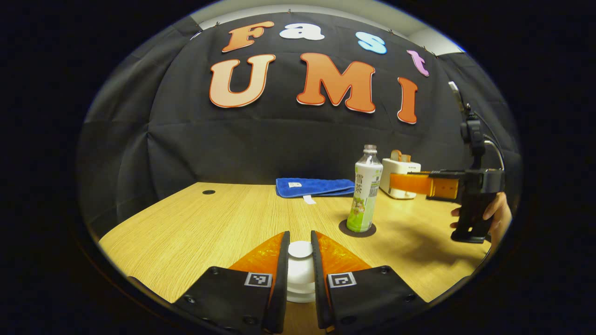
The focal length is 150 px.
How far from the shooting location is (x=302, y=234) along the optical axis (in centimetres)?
31.6

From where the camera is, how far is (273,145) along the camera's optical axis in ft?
2.117

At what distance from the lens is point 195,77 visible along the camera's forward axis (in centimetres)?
49.1

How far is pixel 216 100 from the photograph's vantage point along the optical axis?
0.559 meters

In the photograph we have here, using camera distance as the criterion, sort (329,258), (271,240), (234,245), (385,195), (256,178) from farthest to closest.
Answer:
(256,178) > (385,195) > (234,245) > (271,240) > (329,258)

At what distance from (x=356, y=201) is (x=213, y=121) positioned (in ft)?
2.241

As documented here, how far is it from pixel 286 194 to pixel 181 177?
55.8cm

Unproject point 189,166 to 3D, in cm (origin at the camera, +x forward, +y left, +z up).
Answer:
(61.5, 54.7, 2.1)

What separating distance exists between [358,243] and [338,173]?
45.3cm

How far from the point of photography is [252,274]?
0.201ft

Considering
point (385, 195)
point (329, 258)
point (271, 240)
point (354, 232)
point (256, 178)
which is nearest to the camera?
point (329, 258)

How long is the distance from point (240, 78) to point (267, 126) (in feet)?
1.047

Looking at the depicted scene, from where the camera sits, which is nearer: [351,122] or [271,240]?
[271,240]

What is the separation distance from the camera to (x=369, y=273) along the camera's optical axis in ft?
0.189

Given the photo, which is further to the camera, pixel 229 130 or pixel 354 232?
pixel 229 130

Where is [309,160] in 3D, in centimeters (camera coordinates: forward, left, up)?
(66.8, -5.6, 5.0)

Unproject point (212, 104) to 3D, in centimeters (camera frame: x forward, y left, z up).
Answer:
(56.0, 40.3, 35.3)

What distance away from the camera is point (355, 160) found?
26.06 inches

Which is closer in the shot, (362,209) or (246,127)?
(362,209)

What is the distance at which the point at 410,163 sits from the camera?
1.510 ft

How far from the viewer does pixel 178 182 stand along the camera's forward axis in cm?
59.1

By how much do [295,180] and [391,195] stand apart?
42.7cm

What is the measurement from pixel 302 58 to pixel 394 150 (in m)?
0.654
